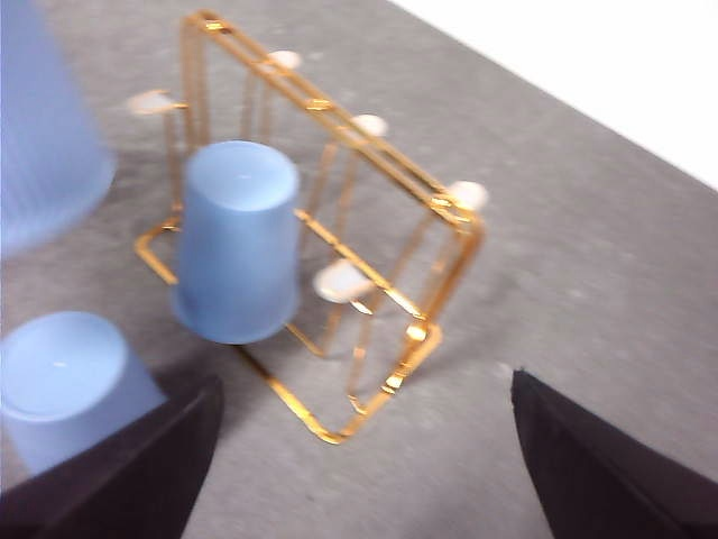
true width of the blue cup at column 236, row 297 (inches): 2.6
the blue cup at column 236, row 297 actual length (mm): 124
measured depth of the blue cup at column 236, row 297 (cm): 29.6
